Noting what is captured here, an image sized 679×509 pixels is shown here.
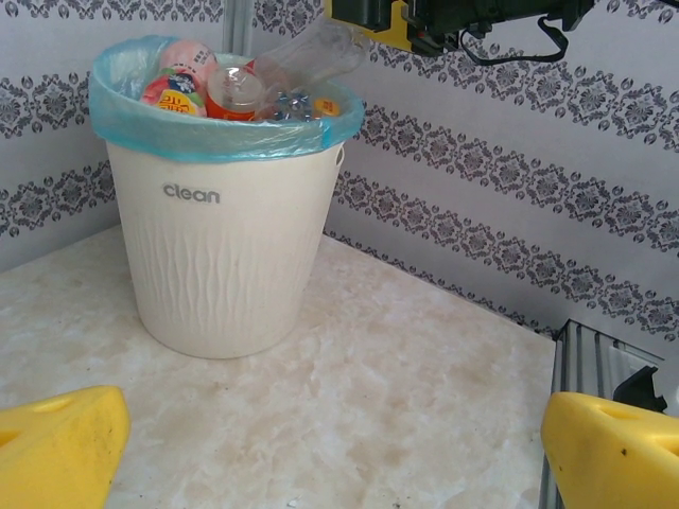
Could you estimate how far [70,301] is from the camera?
1.753 ft

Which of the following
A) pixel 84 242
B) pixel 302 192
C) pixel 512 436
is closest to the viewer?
pixel 302 192

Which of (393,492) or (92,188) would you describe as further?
(92,188)

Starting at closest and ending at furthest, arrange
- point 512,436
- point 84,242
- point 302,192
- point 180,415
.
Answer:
point 302,192, point 180,415, point 512,436, point 84,242

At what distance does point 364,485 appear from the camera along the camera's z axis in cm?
41.3

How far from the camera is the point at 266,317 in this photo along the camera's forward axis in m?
0.494

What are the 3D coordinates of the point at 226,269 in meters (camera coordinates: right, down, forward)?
(-0.109, 0.012, 0.430)

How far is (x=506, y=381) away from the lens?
568 mm

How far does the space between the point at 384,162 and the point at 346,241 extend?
18.8 centimetres

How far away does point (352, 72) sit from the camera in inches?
27.83

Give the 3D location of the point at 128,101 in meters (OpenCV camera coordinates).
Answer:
(-0.161, -0.124, 0.327)

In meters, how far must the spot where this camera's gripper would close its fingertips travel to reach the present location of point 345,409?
0.414

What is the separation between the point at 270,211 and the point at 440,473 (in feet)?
1.069

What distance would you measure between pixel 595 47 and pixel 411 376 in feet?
1.628

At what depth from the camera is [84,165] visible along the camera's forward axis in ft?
2.021

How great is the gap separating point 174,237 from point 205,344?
0.151 meters

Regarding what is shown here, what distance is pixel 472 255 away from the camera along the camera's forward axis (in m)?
0.747

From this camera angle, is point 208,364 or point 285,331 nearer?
point 208,364

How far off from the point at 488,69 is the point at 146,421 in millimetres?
640

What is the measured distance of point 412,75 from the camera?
0.664 m

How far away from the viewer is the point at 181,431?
42.3 cm

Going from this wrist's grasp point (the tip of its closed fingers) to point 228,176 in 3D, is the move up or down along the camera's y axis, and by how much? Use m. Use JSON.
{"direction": "up", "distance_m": 0.104}

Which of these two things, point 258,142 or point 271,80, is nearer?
point 258,142

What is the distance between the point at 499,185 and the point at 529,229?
90 millimetres

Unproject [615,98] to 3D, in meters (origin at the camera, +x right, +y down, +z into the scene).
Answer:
(0.382, -0.215, 0.555)

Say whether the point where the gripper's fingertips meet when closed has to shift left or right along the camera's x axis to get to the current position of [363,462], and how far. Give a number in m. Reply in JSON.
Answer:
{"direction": "right", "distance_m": 0.031}

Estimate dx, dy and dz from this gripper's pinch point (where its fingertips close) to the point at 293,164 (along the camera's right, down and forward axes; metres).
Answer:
(-0.036, -0.117, 0.278)
